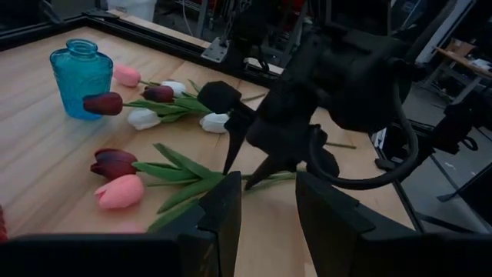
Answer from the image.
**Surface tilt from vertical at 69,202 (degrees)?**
90

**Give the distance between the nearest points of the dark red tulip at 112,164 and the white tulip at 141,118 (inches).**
3.2

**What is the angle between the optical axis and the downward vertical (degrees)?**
54

